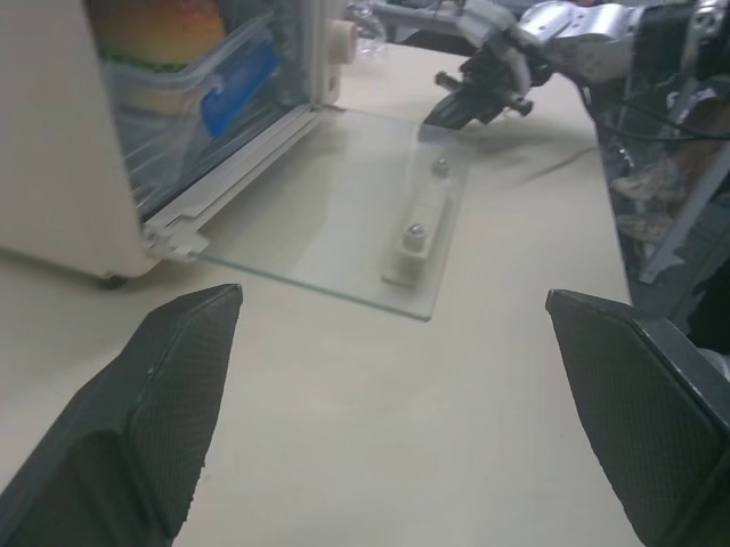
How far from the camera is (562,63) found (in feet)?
1.31

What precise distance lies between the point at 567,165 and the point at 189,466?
425mm

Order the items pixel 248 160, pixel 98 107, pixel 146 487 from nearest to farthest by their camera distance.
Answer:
pixel 146 487, pixel 98 107, pixel 248 160

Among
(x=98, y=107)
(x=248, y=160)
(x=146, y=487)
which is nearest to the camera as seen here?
(x=146, y=487)

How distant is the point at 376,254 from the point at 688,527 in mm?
238

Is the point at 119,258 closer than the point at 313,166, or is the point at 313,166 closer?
the point at 119,258

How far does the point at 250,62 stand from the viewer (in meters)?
0.31

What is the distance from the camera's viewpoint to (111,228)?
21.0cm

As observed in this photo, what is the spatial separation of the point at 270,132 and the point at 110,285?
158 millimetres

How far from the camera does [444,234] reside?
31.5 cm

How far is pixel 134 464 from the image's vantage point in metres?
0.06

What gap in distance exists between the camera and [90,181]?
0.20 m

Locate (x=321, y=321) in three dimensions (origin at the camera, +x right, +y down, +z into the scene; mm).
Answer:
(-24, 26, 245)

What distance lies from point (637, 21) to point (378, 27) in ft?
0.94

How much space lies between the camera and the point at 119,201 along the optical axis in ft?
0.67

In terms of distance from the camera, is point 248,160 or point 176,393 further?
point 248,160

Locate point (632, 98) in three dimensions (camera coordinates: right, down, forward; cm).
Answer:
(24.0, -15.9, 40.0)

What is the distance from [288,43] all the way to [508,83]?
0.20m

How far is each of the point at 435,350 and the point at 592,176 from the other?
271 mm

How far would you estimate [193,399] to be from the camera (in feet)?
0.24

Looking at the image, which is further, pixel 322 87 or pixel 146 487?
pixel 322 87

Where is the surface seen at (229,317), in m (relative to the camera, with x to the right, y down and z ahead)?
(-0.028, 0.009, 0.094)

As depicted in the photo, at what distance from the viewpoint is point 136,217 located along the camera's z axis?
0.22 metres
